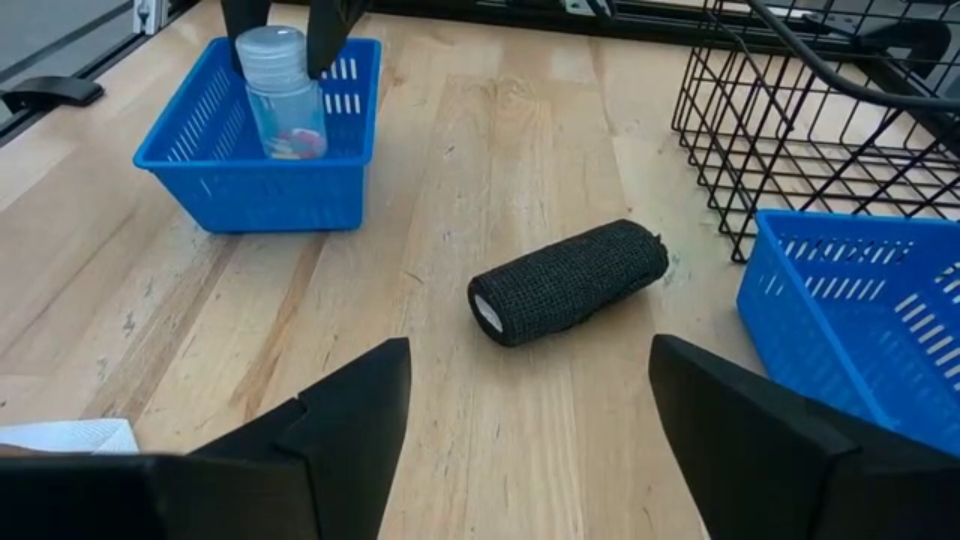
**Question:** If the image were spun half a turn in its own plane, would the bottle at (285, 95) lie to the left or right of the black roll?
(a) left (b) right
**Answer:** (b) right

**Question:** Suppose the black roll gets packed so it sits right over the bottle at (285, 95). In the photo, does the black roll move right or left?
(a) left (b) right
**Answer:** (a) left

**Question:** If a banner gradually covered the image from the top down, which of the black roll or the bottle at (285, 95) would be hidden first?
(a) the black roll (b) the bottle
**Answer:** (b) the bottle

